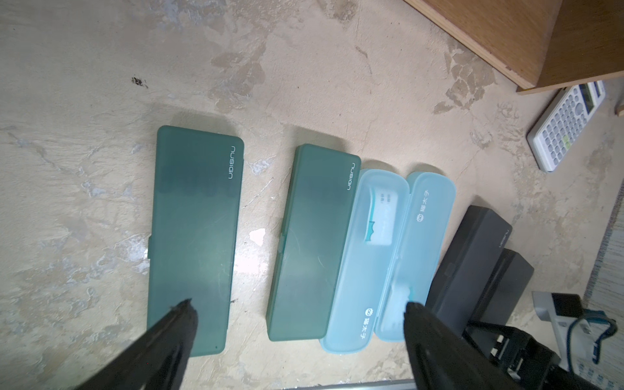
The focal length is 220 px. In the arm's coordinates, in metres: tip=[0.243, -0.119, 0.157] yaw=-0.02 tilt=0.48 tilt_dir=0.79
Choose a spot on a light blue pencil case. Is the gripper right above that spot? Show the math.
Light blue pencil case: pixel (401, 210)
Spot straight below the gripper: (255, 223)
Offset right in the picture ~ 0.173 m
Offset up in the picture ~ 0.004 m
Picture right, in the arm's axes = (cos(yaw), sin(yaw)) = (cos(-0.02), sin(-0.02)) = (1.000, -0.020)
Picture up, in the arm's axes = (-sin(yaw), cos(yaw)) = (0.020, 1.000)
Move = offset right * picture right + offset up * picture up = 0.173 * (1.000, -0.020) + 0.004 * (0.020, 1.000) = (0.173, 0.001) m
Goal = tip + move = (0.243, -0.119) + (0.173, 0.001) = (0.416, -0.118) m
Distance to move = sqrt(0.173**2 + 0.001**2) = 0.173 m
Lined up (within 0.02 m)? 0.173 >= 0.02, so no
